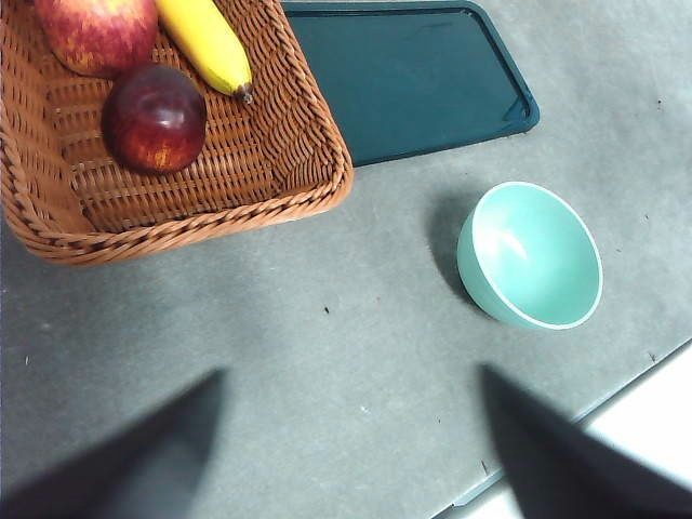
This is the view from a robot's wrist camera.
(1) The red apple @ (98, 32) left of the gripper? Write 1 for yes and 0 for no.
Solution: 1
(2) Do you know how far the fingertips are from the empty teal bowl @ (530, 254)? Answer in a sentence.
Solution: The gap from the gripper tips to the empty teal bowl @ (530, 254) is around 35.3cm.
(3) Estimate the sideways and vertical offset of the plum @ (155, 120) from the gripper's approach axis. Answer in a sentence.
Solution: The in-plane displacement from the gripper axis to the plum @ (155, 120) amounts to 11.4cm to the left and 4.7cm up.
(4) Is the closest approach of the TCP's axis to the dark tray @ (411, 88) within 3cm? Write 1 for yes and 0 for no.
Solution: 0
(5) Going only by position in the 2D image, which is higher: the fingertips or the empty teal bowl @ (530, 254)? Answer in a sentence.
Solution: The empty teal bowl @ (530, 254) is higher in the 2D image.
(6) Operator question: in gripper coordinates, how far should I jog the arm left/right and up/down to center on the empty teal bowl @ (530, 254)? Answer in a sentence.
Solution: The in-plane displacement from the gripper axis to the empty teal bowl @ (530, 254) amounts to 15.6cm to the right and 7.8cm down.
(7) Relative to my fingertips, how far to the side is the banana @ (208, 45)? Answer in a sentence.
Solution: The arm's lateral step to align the jaws with the banana @ (208, 45) is 10.0cm to the left.
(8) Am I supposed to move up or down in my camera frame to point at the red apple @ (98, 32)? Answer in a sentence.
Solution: In the wrist camera image, pointing straight at the red apple @ (98, 32) requires the gripper to move up.
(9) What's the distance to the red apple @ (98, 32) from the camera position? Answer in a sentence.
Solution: The photo places the red apple @ (98, 32) at a depth of 29.0cm.
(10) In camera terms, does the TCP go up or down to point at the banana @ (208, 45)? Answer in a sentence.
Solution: In the wrist camera image, pointing straight at the banana @ (208, 45) requires the gripper to move up.
